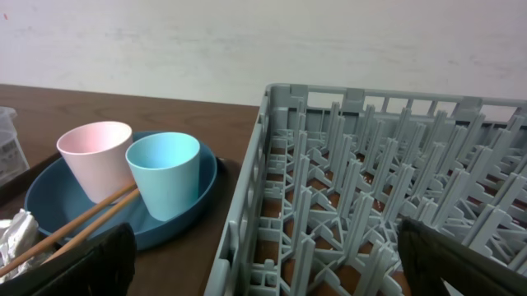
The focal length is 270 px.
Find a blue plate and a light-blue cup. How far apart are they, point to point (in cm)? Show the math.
Blue plate: pixel (58, 201), depth ≈ 30.6 cm
Light-blue cup: pixel (163, 154), depth ≈ 31.4 cm
Gap across the image ≈ 13.1 cm
Depth gap = 31.4 - 30.6 = 0.8 cm
Distance = sqrt(gap across the image^2 + depth gap^2) = sqrt(13.1^2 + 0.8^2) = 13.1 cm
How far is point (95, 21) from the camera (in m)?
0.575
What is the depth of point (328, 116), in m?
0.461
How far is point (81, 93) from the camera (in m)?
0.653
